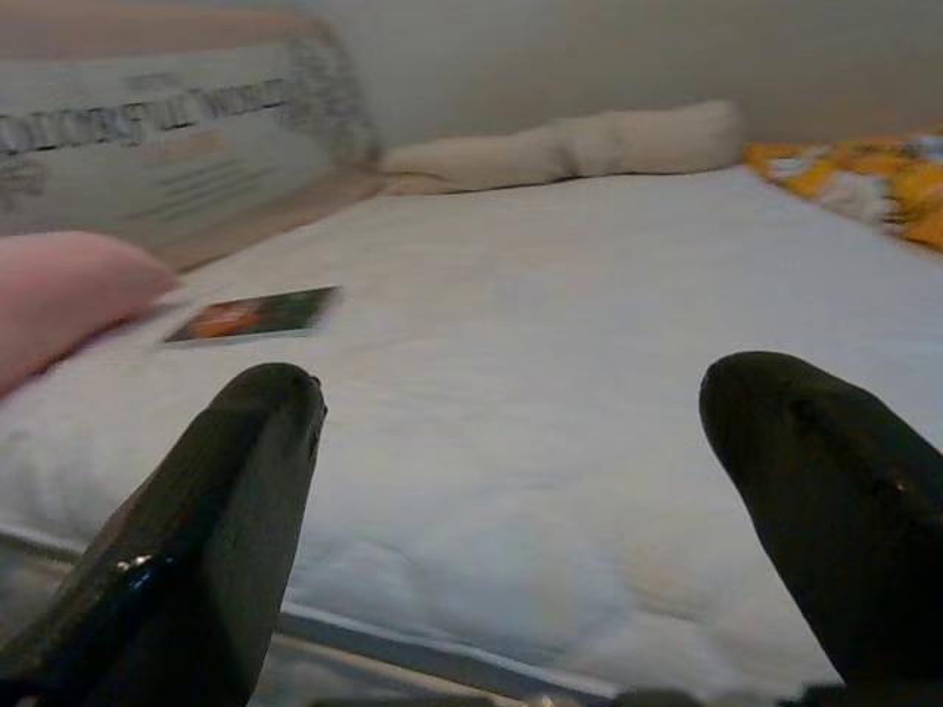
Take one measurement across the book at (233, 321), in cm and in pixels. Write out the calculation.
Physical size ≈ 20.0 cm
Edges: (178, 329), (326, 308)
Size in pixels = √((326 − 178)² + (329 − 308)²) = 149 px
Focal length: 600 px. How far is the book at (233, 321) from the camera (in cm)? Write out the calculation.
Depth = focal length × physical size ÷ size in pixels = 600 × 20.0 ÷ 149 = 80.5 cm
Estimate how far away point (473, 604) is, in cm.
35.9
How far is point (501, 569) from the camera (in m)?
0.367
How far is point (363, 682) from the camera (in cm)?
37.7
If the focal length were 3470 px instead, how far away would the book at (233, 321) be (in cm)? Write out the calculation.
Depth = focal length × physical size ÷ size in pixels = 3470 × 20.0 ÷ 149 = 465.8 cm
